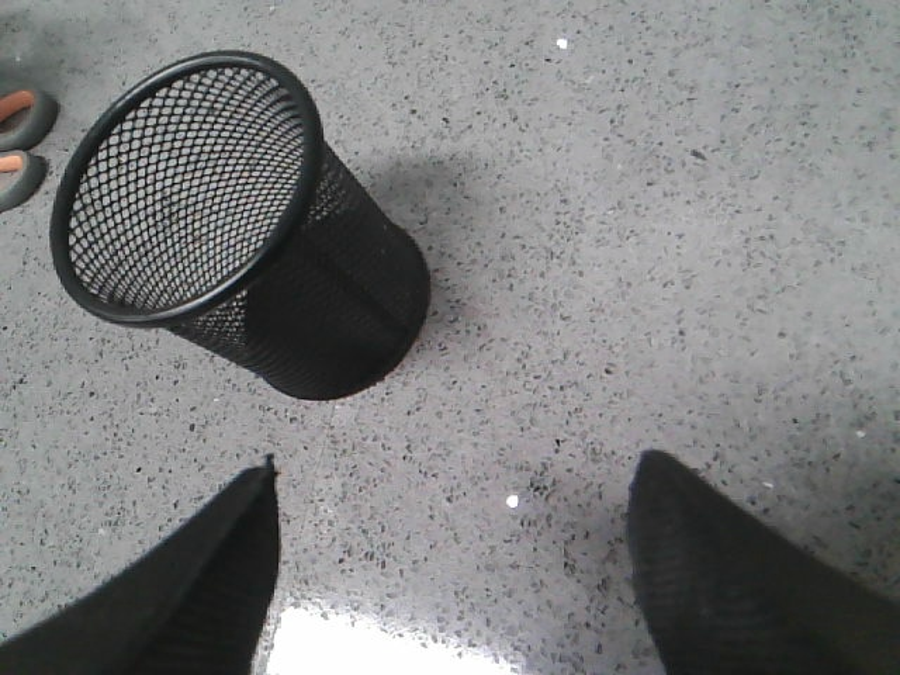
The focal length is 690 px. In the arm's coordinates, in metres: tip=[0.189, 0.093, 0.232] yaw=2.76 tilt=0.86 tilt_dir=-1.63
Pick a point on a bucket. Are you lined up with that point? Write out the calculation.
Bucket: at (338, 311)
Going straight down, the gripper lands at: (588, 570)
Gap right in the image ~ -0.061 m
Gap up in the image ~ 0.078 m
Image right, in the arm's axes = (cos(yaw), sin(yaw)) = (cos(2.76), sin(2.76)) = (-0.928, 0.372)
Image up, in the arm's axes = (-sin(yaw), cos(yaw)) = (-0.372, -0.928)
Move = gap right * image right + gap up * image up = -0.061 * (-0.928, 0.372) + 0.078 * (-0.372, -0.928) = (0.028, -0.095) m
Goal = tip + move = (0.189, 0.093) + (0.028, -0.095) = (0.217, -0.002) m
Length of the move = sqrt(0.028**2 + (-0.095)**2) = 0.099 m
Lined up (within 0.02 m)? 0.099 >= 0.02, so no
